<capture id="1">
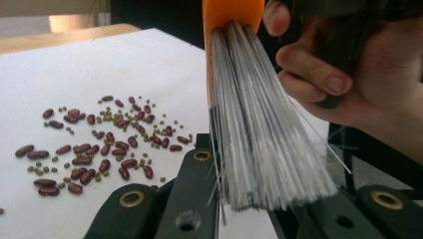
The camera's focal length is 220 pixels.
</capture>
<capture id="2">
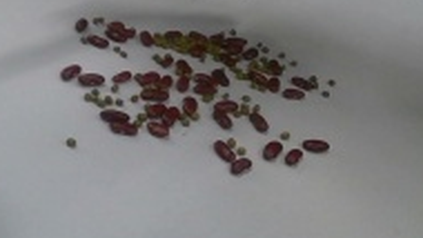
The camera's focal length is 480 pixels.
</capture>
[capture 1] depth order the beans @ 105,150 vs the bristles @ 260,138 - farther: beans
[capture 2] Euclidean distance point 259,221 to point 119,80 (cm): 12.4
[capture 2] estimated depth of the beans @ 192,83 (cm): 32.2
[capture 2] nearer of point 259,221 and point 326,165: point 259,221
